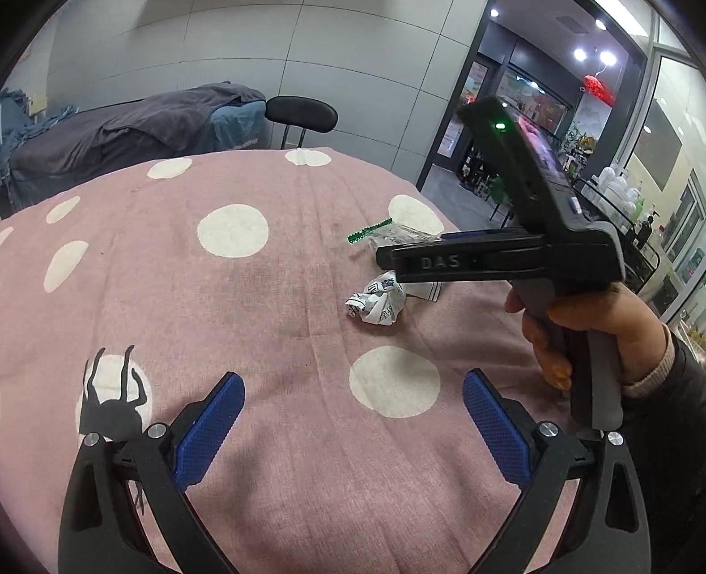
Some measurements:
Question: Pick the farther one: the spot at 162,400 or the wrapper near 377,229.
Answer: the wrapper near 377,229

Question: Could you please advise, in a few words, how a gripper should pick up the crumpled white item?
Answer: Pinch it gently from both sides.

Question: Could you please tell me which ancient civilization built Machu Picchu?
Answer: The Inca

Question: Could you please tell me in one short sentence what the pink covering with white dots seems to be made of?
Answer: It seems to be made of woven fabric.

Question: In this picture, how far from the camera is the crumpled white paper near 377,302?
Answer: 223 millimeters

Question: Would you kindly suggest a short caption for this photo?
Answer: Hand-held gripper above a spotted surface

